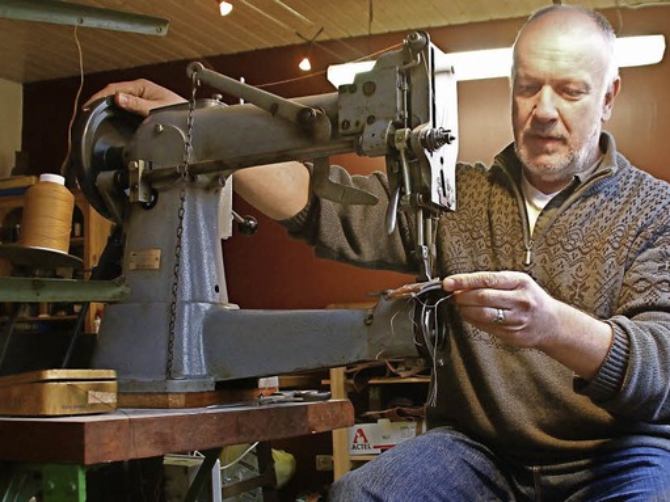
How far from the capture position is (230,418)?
117 cm

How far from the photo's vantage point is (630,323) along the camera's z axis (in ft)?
4.18

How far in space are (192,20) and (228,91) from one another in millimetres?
3840

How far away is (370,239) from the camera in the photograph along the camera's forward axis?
5.65ft

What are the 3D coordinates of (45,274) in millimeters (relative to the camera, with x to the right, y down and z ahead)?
(-598, 49, 1775)

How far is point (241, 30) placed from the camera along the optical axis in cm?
520

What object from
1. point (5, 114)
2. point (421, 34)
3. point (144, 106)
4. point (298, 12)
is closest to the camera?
point (421, 34)

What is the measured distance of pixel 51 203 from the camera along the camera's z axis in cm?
159

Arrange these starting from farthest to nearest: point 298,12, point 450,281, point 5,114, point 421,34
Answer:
point 5,114 > point 298,12 > point 421,34 > point 450,281

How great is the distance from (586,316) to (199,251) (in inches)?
24.7

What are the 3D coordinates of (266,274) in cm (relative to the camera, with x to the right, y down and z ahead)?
(-43, 15, 535)

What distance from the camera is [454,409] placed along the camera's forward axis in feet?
5.09

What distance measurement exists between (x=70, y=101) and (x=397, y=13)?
2583 mm

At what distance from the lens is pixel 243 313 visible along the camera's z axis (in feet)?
4.46

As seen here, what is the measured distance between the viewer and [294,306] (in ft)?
17.2

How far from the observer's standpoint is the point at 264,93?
1383 millimetres

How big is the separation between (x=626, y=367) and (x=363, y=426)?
3164 mm

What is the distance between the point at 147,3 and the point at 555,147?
12.0ft

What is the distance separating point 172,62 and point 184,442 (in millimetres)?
4965

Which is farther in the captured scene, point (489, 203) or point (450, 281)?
point (489, 203)

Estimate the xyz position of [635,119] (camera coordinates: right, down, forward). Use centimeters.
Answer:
(165, -72, 462)

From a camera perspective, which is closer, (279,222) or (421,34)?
(421,34)
